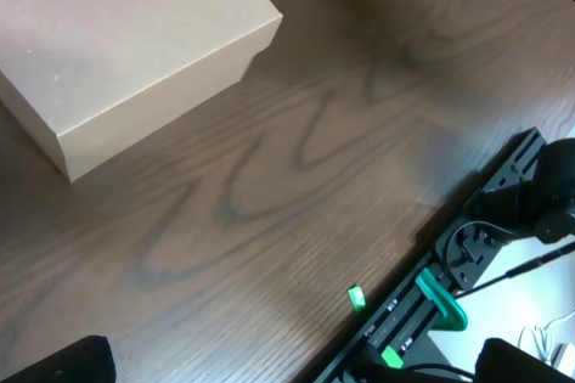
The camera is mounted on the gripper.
**Question:** Must the end effector translate rightward to align with the box at (97, 68)?
**Answer:** no

**Question:** Depth to the box at (97, 68), please.
**Answer:** 247 mm

**Question:** For the gripper to line up with the box at (97, 68), what vertical move in the gripper frame is needed?
**Answer:** up by 49 mm

